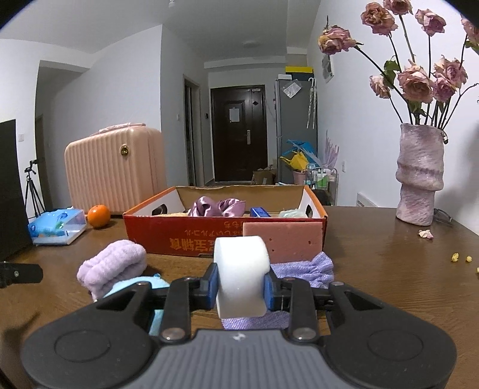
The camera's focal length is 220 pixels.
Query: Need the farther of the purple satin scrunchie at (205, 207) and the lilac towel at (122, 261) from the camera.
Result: the purple satin scrunchie
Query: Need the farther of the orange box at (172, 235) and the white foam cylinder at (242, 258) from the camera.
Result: the orange box
